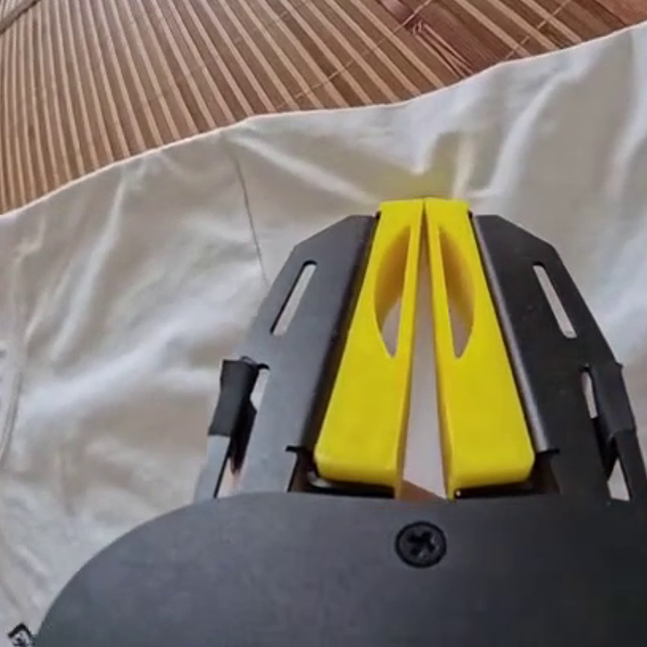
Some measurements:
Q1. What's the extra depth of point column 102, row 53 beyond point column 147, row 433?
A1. Estimated 0.101 m.

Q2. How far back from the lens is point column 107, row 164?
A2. Roughly 0.361 m from the viewpoint.

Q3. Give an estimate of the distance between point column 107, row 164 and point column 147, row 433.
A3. Around 0.225 m, point to point.

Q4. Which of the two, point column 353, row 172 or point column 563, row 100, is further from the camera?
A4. Point column 353, row 172 is further away.

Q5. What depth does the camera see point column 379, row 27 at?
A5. 0.292 m or so.

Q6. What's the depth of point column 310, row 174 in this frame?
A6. Estimated at 0.285 m.

